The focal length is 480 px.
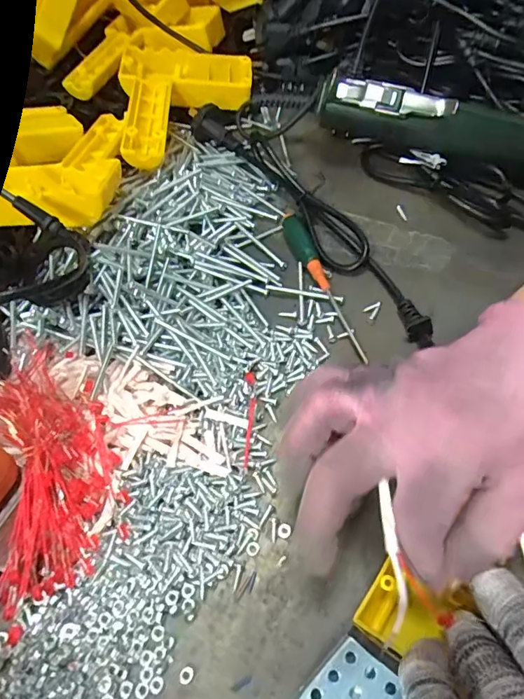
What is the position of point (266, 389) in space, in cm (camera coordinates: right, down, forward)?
(0.3, 2.7, 32.0)

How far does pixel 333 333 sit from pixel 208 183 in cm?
17.6

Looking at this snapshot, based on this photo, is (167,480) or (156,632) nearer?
(156,632)

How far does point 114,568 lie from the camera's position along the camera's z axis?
26.5 centimetres

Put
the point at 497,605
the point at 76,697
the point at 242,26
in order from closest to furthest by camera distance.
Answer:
1. the point at 497,605
2. the point at 76,697
3. the point at 242,26

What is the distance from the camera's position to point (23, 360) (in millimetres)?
328

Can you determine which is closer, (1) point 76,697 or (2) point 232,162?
(1) point 76,697

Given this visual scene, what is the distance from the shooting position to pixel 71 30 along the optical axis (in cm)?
47.8

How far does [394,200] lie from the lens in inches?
15.75

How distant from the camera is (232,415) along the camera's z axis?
1.001 feet

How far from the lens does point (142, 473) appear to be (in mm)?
291

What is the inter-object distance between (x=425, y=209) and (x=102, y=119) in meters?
0.288

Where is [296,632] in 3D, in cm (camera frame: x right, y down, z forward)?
(1.8, 14.6, 24.9)

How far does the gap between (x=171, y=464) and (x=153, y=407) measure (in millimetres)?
40

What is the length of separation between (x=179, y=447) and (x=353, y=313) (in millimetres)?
153

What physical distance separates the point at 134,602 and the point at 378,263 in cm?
27.7

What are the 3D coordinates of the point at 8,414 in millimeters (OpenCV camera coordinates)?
(-152, 39, 289)

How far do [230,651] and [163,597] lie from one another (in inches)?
1.73

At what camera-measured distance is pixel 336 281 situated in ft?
1.190

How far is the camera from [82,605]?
26.0 cm

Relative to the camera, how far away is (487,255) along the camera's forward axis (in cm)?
37.0

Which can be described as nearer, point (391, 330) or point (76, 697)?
point (76, 697)

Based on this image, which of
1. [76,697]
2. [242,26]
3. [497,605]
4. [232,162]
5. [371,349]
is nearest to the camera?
[497,605]
